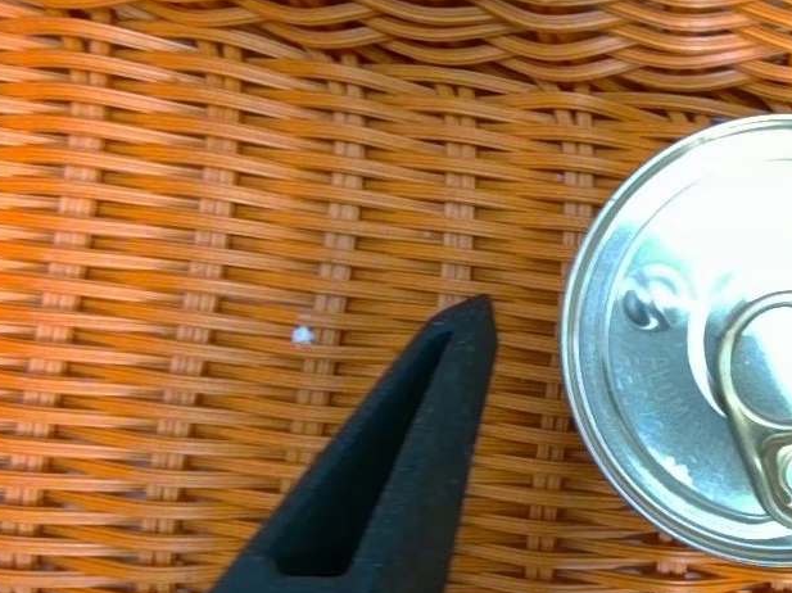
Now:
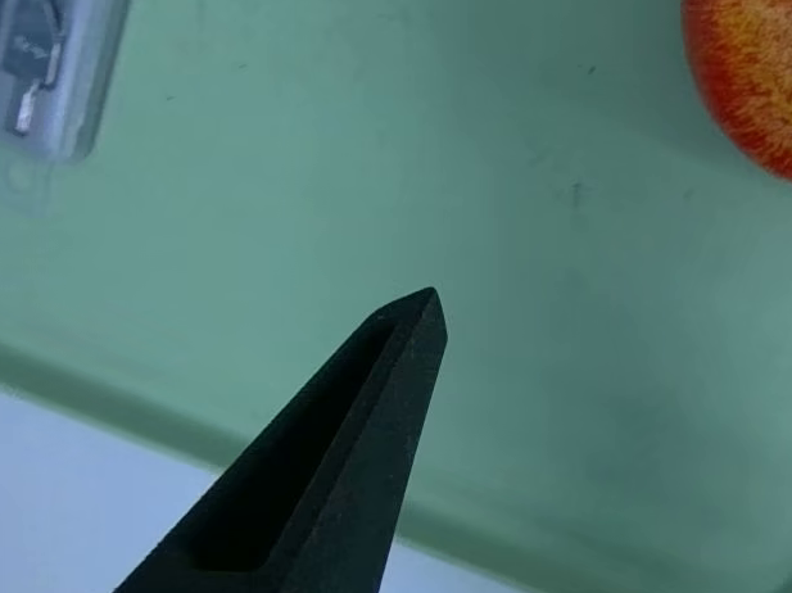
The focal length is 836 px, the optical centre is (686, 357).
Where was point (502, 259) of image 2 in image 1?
out of view
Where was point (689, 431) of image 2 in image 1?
out of view
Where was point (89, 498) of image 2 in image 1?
out of view
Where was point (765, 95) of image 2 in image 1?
out of view
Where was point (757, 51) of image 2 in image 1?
out of view
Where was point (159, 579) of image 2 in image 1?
on the gripper
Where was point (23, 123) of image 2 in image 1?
out of view
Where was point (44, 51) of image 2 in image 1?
out of view
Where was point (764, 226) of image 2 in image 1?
out of view
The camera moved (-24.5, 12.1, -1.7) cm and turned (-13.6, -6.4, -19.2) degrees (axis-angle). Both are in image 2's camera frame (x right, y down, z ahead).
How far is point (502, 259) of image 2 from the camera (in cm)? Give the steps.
Match in image 1: out of view, so can't triangulate
Depth by eye ≈ 23.1 cm
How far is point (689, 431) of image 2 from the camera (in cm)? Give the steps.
Match in image 1: out of view, so can't triangulate
Depth by eye ≈ 24.1 cm
